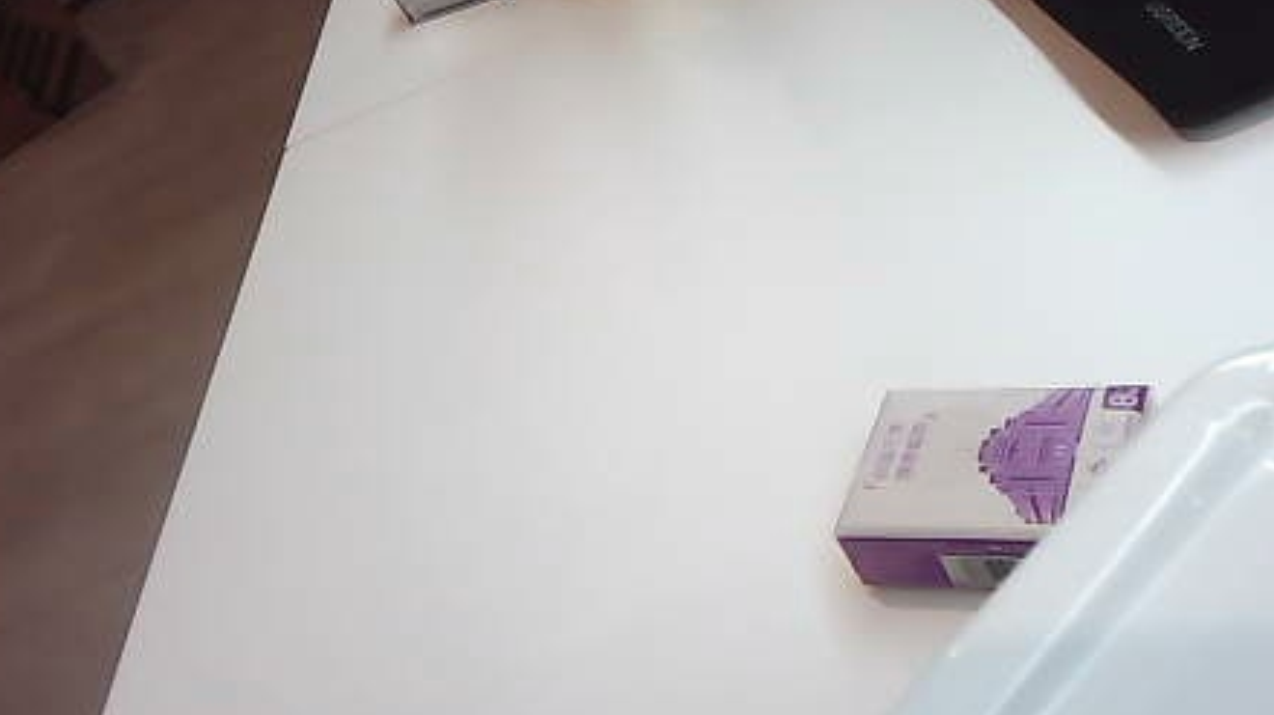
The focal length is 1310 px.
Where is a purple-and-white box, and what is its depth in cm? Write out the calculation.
Position in the image: (962, 481)
Edges: (991, 392), (996, 583)
Size in the image = √((996 − 991)² + (583 − 392)²) = 191 px
True size ≈ 5.2 cm
Depth = focal length × true size / size in the image = 1310 × 5.2 / 191 = 35.7 cm
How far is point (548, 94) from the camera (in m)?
0.718
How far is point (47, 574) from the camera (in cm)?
199.7
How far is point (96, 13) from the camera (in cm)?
479.3
